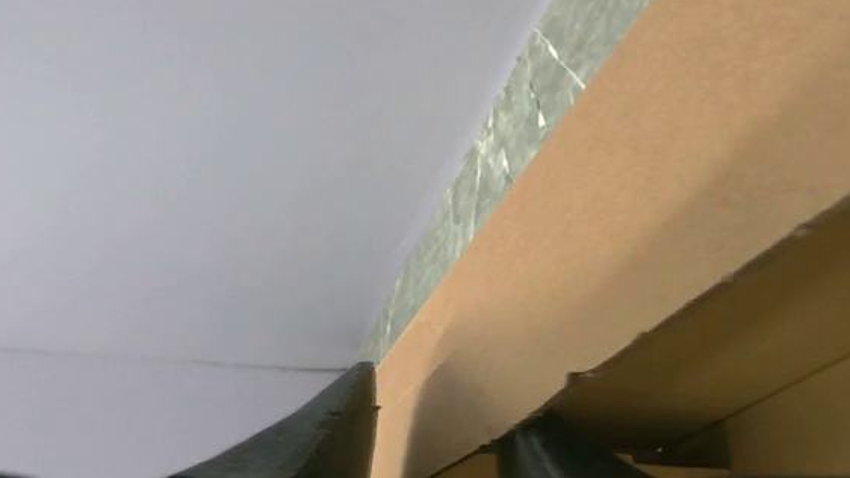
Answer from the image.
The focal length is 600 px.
(1) Identify whether the cardboard at (x=761, y=91) is left or right of the gripper in the image.
Solution: right
(2) Let me know the depth of the cardboard at (x=761, y=91).
Solution: approximately 3 inches
